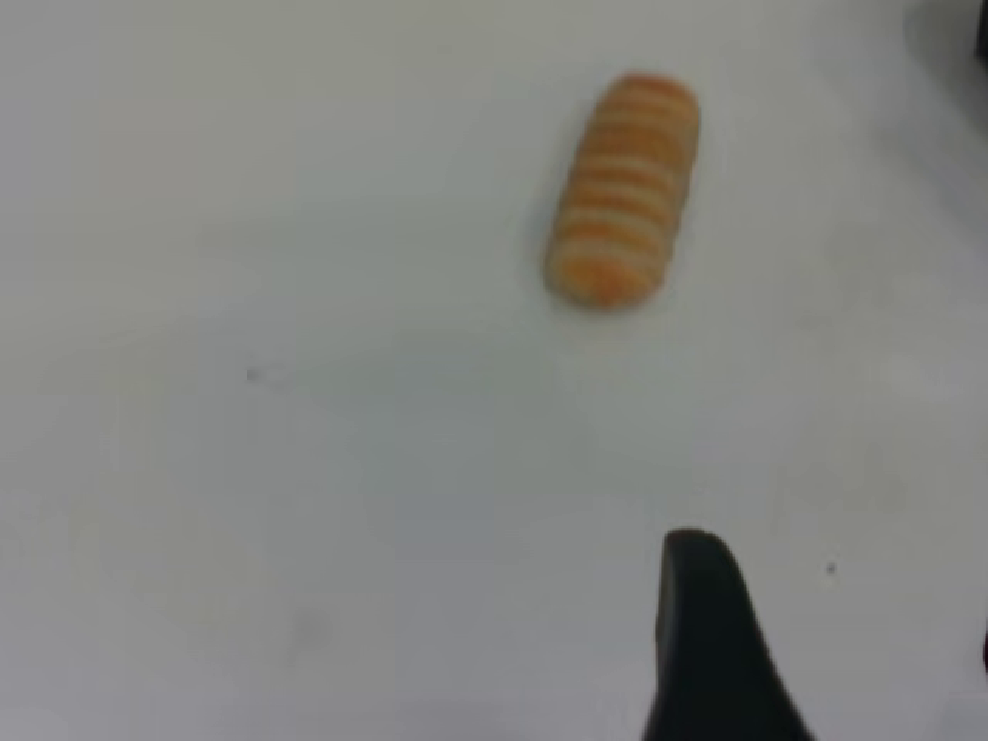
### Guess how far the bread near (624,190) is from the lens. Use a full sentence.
In camera coordinates, the bread near (624,190) has a depth of 49.1 cm.

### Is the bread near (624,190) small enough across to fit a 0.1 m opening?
yep

